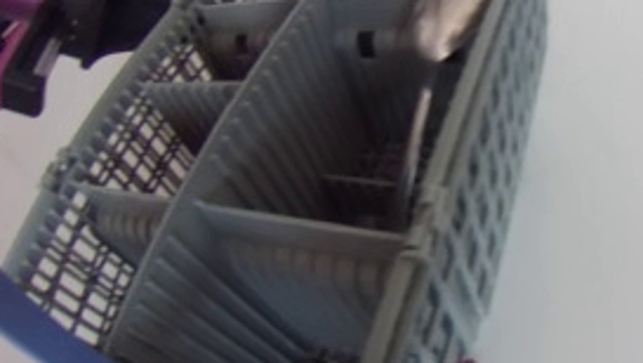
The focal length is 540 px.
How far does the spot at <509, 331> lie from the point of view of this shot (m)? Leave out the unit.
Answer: 0.212
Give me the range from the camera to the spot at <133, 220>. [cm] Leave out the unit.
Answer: 19.0
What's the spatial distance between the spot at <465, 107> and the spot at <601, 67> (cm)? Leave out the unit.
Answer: 18.3
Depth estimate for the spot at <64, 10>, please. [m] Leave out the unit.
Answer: 0.218
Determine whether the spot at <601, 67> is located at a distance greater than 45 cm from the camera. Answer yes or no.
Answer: no
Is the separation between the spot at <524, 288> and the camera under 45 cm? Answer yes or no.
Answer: yes
